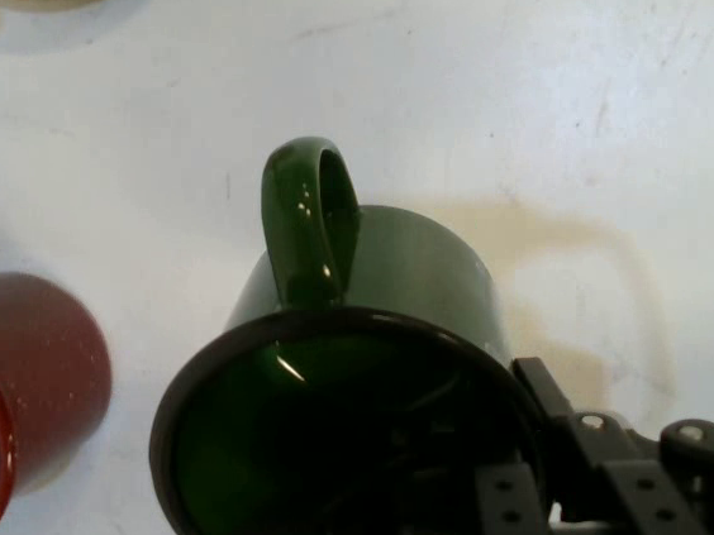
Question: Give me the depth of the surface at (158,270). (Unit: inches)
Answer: The camera is 13.1 in from the surface at (158,270).

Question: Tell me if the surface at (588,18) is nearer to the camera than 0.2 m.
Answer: No

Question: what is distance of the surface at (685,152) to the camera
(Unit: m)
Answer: 0.297 m or so.

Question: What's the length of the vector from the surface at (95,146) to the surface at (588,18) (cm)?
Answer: Somewhere around 20.7 cm.

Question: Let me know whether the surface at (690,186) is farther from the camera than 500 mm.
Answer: No

